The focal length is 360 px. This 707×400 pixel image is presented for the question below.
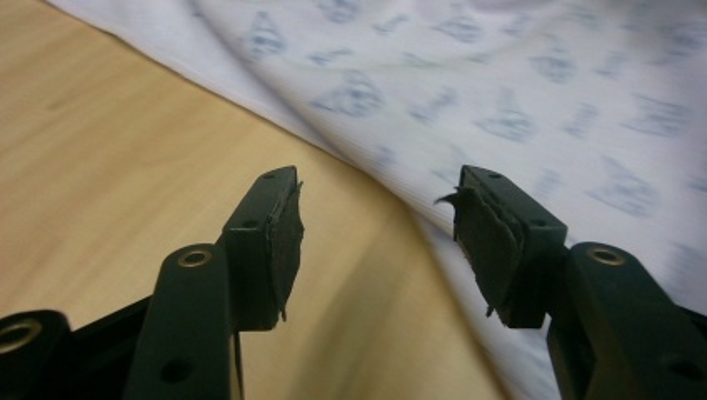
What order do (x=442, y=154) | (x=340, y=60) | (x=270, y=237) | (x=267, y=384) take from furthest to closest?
(x=340, y=60) > (x=442, y=154) > (x=267, y=384) > (x=270, y=237)

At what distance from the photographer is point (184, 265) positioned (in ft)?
0.230

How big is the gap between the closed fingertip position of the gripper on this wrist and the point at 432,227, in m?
0.048

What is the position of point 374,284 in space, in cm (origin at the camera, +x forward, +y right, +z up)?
(14.1, 0.8, -3.3)

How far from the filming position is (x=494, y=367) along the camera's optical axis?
5.06 inches

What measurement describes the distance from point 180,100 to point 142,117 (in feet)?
0.064

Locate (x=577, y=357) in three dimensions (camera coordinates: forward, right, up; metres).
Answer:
(0.066, 0.041, -0.029)

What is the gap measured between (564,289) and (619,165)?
5.54 inches

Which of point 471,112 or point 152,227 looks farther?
point 471,112

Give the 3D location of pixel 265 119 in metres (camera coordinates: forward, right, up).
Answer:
(0.178, -0.043, 0.040)

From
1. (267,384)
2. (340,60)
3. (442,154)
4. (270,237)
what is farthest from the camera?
(340,60)

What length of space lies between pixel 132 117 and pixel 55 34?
0.082 meters

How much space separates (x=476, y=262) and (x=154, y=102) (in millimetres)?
170

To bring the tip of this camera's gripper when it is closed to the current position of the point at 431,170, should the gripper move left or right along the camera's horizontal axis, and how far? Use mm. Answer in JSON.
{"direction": "right", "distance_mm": 25}

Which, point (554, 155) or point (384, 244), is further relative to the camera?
point (554, 155)

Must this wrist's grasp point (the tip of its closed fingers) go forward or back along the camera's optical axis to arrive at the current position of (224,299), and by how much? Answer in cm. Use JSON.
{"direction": "back", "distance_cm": 5.0}

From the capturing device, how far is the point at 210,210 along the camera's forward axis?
152 millimetres

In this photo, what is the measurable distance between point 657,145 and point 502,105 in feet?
0.268

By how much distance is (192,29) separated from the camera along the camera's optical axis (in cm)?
20.7

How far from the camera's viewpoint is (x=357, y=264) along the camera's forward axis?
0.473ft

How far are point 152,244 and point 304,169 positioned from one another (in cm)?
6.9

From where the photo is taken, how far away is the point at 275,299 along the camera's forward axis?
78 mm

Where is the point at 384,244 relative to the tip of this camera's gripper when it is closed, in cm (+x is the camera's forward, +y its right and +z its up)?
(3.8, 0.3, -1.6)

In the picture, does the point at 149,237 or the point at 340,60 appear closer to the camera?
the point at 149,237

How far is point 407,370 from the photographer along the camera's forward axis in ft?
0.415

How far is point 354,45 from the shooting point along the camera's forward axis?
0.683ft

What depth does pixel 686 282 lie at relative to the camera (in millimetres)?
147
